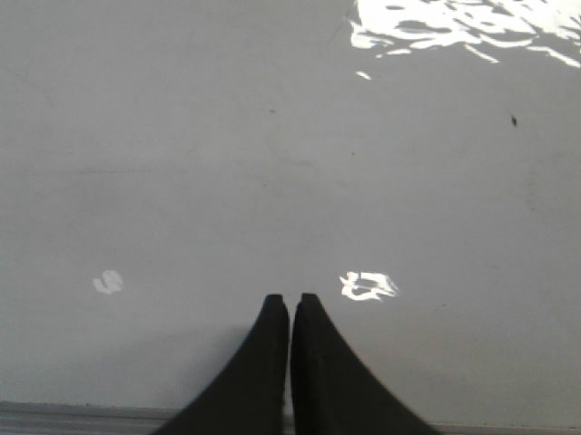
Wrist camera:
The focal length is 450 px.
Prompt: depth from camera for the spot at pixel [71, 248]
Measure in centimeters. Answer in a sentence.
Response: Looking through the camera, the spot at pixel [71, 248] is about 15 centimeters away.

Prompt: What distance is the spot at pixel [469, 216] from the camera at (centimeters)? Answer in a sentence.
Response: Measured from the camera, the spot at pixel [469, 216] is 15 centimeters away.

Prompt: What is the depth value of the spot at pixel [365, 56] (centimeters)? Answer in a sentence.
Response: The z-distance from the camera to the spot at pixel [365, 56] is 16 centimeters.

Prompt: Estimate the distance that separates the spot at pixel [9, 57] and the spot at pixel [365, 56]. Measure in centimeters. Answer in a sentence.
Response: In the real scene, the spot at pixel [9, 57] and the spot at pixel [365, 56] are separated by 12 centimeters, point to point.

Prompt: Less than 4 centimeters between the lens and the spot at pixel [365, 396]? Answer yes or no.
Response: No.

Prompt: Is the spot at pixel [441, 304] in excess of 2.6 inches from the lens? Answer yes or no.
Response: Yes.

